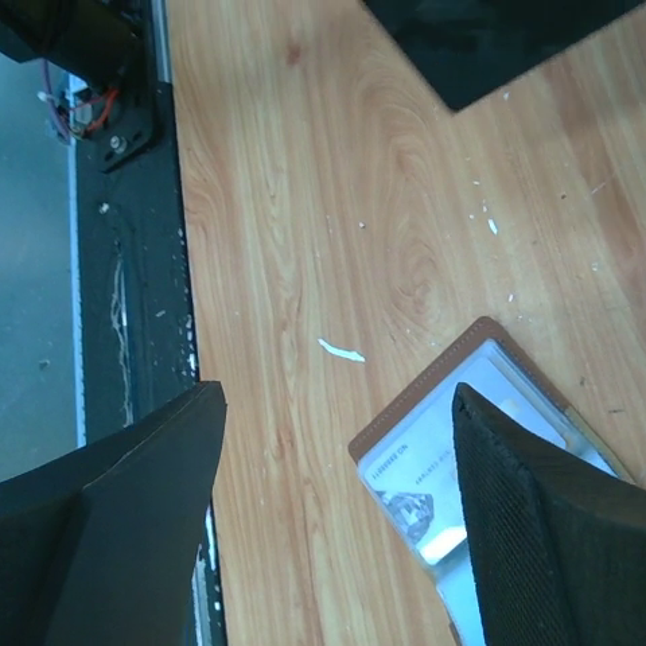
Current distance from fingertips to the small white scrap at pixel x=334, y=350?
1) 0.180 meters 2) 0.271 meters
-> 1)
